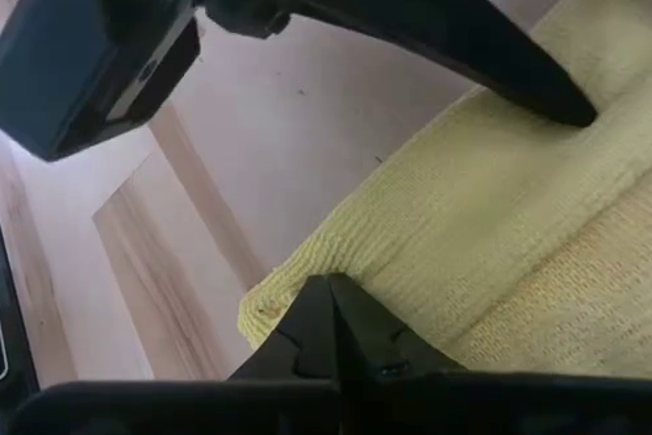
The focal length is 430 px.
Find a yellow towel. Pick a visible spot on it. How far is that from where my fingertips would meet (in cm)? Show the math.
Where the fingertips would meet: at (321, 290), depth ≈ 10.9 cm
Yellow towel: at (493, 185), depth ≈ 10.0 cm
Forward = object depth − fingertip depth = 10.0 − 10.9 = -0.9 cm
Right of the fingertips ≈ 3.9 cm
Down from the fingertips ≈ -2.6 cm
Distance = √(forward² + right² + down²) = √((-0.9)² + 3.9² + (-2.6)²) = 4.8 cm
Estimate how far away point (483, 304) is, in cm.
9.7
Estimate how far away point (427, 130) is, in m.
0.11
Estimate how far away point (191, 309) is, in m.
0.13
